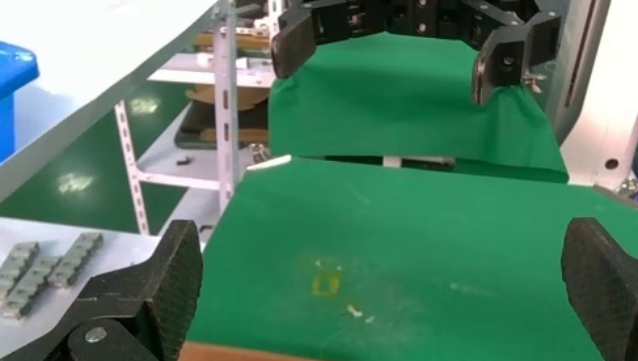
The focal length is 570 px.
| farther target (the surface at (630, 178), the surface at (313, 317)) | The surface at (630, 178) |
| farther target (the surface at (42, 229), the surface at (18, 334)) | The surface at (42, 229) |
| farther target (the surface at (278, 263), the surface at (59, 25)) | The surface at (278, 263) |
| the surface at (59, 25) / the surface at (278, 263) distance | 34.8 centimeters |
